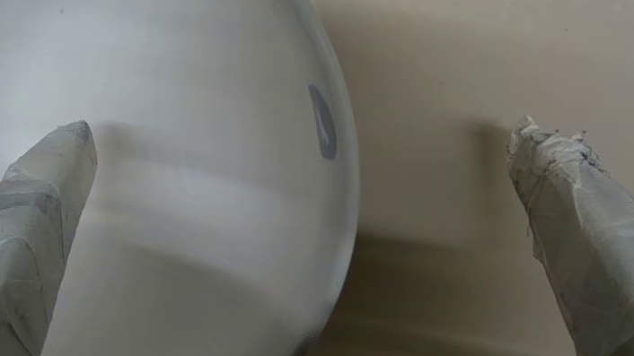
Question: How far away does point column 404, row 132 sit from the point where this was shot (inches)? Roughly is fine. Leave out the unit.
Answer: 6

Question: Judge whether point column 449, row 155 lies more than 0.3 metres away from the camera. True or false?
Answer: False

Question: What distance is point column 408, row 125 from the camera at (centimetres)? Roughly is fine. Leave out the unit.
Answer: 16

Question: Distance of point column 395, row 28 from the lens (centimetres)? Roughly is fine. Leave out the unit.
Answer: 15

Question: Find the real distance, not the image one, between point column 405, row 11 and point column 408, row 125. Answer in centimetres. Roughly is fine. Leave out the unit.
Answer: 3

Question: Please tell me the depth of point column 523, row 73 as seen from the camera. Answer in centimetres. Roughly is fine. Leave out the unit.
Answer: 16

